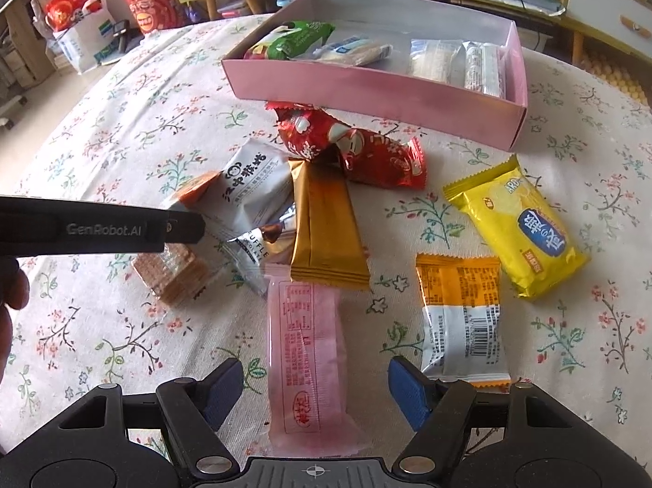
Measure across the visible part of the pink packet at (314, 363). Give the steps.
Physical span ≈ 3.1 cm
Opposite edges: (269, 365), (346, 363)
Apparent span = √((346 - 269)² + (365 - 363)²) = 77 px
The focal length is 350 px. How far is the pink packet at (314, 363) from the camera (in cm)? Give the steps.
Depth = focal length × physical span / apparent span = 350 × 3.1 / 77 = 14.1 cm
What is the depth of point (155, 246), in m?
0.144
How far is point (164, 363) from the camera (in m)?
0.185
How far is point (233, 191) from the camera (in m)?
0.217
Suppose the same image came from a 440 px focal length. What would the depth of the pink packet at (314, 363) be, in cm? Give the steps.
Depth = focal length × physical span / apparent span = 440 × 3.1 / 77 = 17.7 cm
